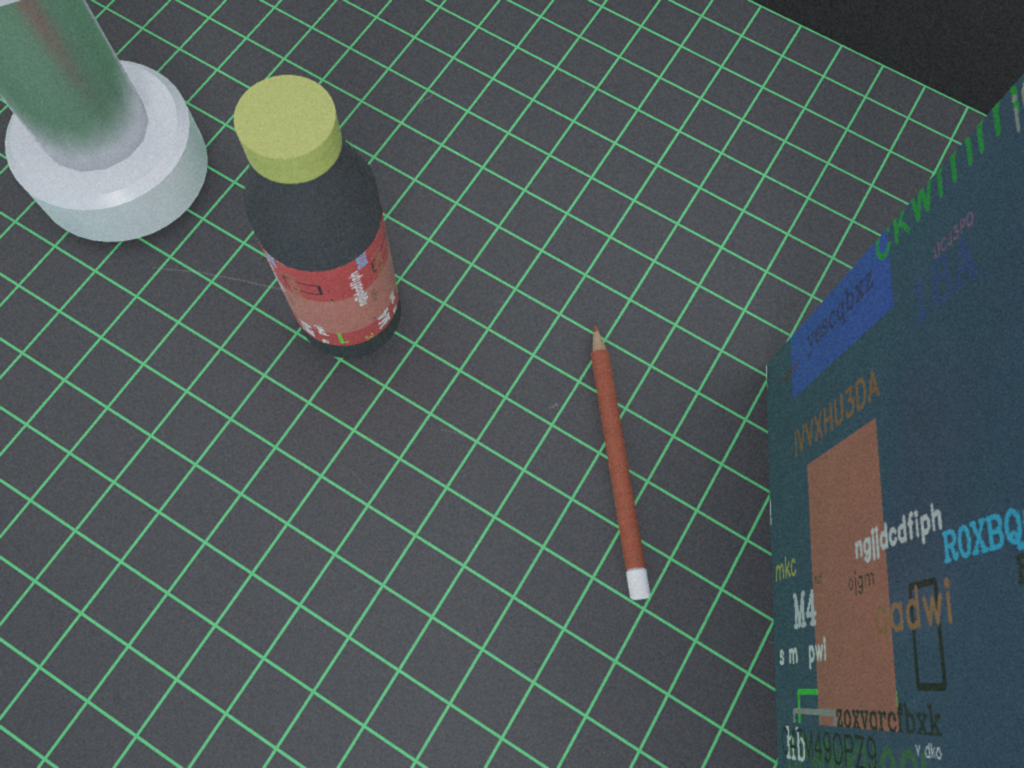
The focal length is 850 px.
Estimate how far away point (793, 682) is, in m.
0.316
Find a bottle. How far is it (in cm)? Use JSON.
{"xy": [317, 217], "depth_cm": 27.6}
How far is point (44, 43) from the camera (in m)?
0.300
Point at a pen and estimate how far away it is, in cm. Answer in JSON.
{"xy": [619, 471], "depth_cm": 35.5}
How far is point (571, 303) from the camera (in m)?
0.390
